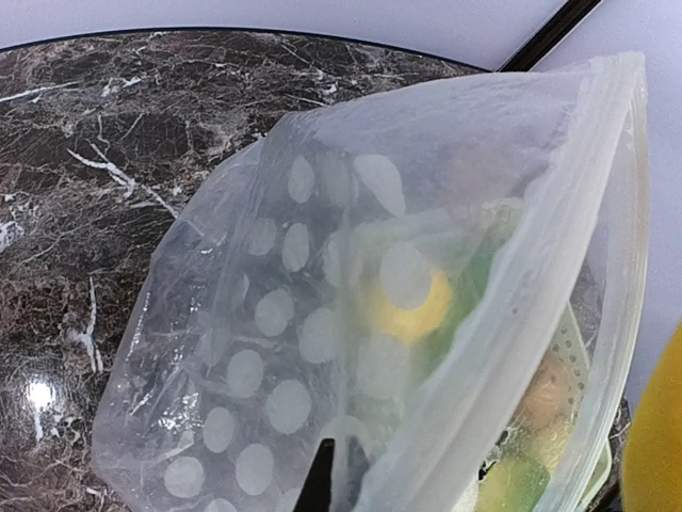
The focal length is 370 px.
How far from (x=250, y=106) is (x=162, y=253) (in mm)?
176

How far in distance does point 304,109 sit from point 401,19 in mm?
247

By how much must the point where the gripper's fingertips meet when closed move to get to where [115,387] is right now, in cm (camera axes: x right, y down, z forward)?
(-15.4, 3.7, 12.1)

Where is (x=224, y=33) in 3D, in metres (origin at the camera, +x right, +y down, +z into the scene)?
(-0.128, -0.266, 0.367)

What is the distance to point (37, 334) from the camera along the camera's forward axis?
20.3 centimetres

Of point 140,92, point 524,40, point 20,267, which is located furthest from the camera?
point 524,40

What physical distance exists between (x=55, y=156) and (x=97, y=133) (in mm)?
44

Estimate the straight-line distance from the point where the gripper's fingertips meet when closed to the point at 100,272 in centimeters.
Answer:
23.2

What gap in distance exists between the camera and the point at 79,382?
205mm

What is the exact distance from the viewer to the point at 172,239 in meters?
0.264

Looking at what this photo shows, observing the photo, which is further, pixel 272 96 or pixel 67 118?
pixel 272 96

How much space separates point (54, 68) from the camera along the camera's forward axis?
0.273 metres

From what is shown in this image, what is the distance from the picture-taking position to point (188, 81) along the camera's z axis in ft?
1.063

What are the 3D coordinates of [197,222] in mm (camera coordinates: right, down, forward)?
(-103, -27, 268)

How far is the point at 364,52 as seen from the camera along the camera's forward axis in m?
0.440

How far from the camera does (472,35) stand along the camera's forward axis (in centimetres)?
50.1

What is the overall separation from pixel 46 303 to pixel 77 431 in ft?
0.314

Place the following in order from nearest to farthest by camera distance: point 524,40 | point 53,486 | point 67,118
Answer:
point 53,486 → point 67,118 → point 524,40

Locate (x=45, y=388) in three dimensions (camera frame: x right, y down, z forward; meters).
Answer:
(-0.204, 0.093, 0.192)

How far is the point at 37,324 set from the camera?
0.205m

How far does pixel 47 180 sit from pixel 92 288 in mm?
109

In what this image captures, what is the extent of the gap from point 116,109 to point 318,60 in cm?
24.2

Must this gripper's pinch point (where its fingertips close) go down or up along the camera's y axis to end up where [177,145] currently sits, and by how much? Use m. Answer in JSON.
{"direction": "up", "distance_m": 0.153}

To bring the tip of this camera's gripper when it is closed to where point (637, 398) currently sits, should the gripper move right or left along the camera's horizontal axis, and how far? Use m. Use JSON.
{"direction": "right", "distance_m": 0.527}

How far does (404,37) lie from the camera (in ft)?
1.599

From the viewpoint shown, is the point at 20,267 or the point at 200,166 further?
the point at 200,166

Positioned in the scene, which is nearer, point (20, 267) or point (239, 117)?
point (20, 267)
